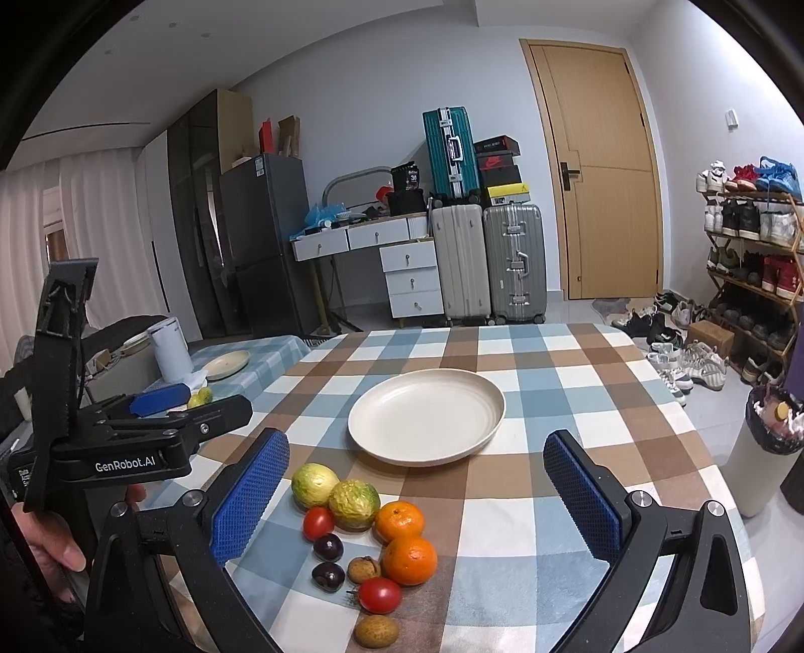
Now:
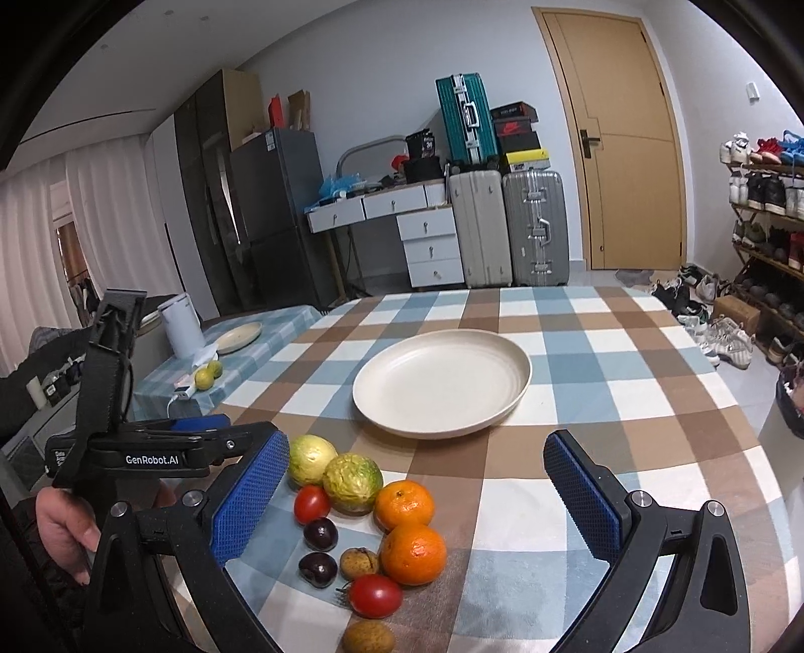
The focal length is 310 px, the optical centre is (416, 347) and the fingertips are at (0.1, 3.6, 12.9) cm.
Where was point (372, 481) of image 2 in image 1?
[372, 502]
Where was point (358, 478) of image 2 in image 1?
[360, 499]
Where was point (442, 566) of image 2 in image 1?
[434, 569]
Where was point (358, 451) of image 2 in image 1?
[356, 477]
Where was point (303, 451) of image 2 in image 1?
[310, 477]
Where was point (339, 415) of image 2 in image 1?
[335, 445]
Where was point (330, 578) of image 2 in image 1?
[339, 584]
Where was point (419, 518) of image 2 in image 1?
[413, 530]
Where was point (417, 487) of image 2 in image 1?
[410, 506]
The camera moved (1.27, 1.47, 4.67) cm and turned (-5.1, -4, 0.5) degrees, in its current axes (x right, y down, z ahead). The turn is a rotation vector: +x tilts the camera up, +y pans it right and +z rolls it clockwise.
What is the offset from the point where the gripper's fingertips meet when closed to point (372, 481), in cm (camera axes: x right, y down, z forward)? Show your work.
In image 1: (372, 502)
Lens distortion: large, but it has little effect on this depth
Without the rotation = (372, 502) rotated by (5.1, 4, -0.5) degrees = (396, 468)
Disparity in x = 396 - 372 = 24 px
Pixels from centre = 396 - 416 = -20 px
Depth = (focal length × move right - pixels from centre × move ahead) / disparity = (310 × 1.27 - (-20) × 4.67) / 24 = (393.7 - (-93.4)) / 24 = 487.1 / 24 = 20.3 cm
Right of the camera ≈ -3.1 cm
Down from the camera ≈ 9.5 cm
Offset = (right, down, depth) - fingertips = (-3.1, 9.5, 20.3) - (0.1, 3.6, 12.9) = (-3.2, 5.9, 7.4) cm
Would the fingertips close on that exact spot? no
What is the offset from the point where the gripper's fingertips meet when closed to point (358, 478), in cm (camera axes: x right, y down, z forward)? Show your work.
In image 1: (360, 499)
Lens distortion: large, but it has little effect on this depth
Without the rotation = (360, 499) rotated by (5.1, 4, -0.5) degrees = (385, 465)
Disparity in x = 385 - 358 = 27 px
Pixels from centre = 385 - 416 = -31 px
Depth = (focal length × move right - pixels from centre × move ahead) / disparity = (310 × 1.27 - (-31) × 4.67) / 27 = (393.7 - (-144.77)) / 27 = 538.47 / 27 = 19.9 cm
Right of the camera ≈ -4.1 cm
Down from the camera ≈ 9.2 cm
Offset = (right, down, depth) - fingertips = (-4.1, 9.2, 19.9) - (0.1, 3.6, 12.9) = (-4.2, 5.6, 7.0) cm
Would the fingertips close on that exact spot? no
